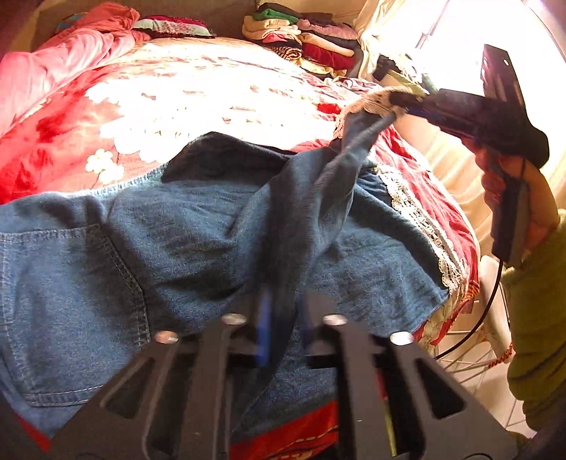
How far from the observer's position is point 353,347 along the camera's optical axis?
0.214 ft

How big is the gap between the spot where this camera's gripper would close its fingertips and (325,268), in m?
0.040

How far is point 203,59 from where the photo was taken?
0.460 m

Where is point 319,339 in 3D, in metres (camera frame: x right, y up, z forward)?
(0.014, -0.043, 0.074)

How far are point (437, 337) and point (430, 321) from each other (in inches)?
3.85

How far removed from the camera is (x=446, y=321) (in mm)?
229

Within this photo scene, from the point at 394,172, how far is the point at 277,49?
5.025ft

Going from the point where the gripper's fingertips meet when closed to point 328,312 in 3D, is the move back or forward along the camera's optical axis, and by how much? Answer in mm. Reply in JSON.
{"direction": "back", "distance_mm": 43}

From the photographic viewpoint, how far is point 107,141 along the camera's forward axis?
0.159 meters

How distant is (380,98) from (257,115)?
0.171 m

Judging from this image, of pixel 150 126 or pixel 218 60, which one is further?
pixel 218 60

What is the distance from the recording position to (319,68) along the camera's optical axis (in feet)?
4.619

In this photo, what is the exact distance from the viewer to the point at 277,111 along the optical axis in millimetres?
319

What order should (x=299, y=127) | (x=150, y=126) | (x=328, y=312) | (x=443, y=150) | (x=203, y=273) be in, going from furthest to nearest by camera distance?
(x=443, y=150) → (x=299, y=127) → (x=150, y=126) → (x=203, y=273) → (x=328, y=312)

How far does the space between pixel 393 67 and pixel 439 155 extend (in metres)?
0.934

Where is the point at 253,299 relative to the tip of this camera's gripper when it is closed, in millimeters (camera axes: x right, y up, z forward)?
(-13, 0, -32)

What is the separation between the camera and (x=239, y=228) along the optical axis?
13.5 cm

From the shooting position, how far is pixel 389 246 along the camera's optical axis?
7.65 inches

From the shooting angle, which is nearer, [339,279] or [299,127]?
[339,279]

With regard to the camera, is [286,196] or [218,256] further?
[286,196]

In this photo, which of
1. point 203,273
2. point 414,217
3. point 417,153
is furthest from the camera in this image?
point 417,153

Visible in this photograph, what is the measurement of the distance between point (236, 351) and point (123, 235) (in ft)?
0.306

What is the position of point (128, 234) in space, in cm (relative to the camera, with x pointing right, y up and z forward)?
(-9.1, -0.5, 10.6)

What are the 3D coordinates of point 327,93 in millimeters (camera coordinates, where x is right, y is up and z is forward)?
(123, 359, 509)

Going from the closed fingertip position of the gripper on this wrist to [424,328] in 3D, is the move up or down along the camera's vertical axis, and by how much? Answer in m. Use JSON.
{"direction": "down", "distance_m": 0.072}

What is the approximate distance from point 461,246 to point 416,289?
0.209 m

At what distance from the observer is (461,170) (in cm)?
107.0
